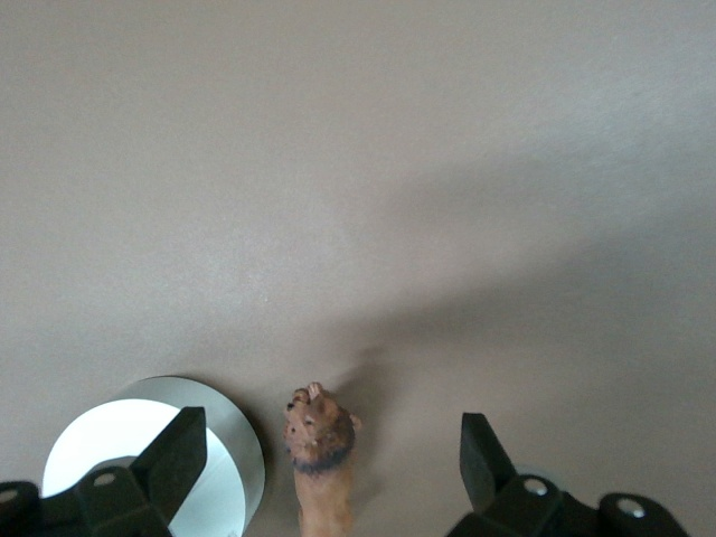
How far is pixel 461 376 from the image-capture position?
25.3 centimetres

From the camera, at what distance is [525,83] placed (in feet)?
0.780

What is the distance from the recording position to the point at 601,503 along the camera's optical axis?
3.88 inches

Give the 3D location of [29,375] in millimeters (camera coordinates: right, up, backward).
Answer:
(-207, -64, -268)

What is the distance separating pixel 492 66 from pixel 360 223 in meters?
0.113

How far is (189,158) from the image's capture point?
0.252m

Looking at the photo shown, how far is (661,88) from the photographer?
0.766 ft

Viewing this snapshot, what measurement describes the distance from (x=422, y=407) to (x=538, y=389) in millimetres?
68

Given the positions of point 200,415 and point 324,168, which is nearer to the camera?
point 200,415

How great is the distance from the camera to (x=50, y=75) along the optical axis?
0.253 meters

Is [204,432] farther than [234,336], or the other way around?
[234,336]

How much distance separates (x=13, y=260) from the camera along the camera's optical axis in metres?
0.263

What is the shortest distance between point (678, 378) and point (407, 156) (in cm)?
20.0

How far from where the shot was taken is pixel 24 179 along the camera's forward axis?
0.848 ft

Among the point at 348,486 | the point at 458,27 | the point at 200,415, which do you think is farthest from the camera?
the point at 458,27

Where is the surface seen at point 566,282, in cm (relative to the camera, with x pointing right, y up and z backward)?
(11.6, -0.5, -24.5)

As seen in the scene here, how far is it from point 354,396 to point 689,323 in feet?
0.642

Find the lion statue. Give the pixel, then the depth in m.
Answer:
(322, 461), 0.191 m
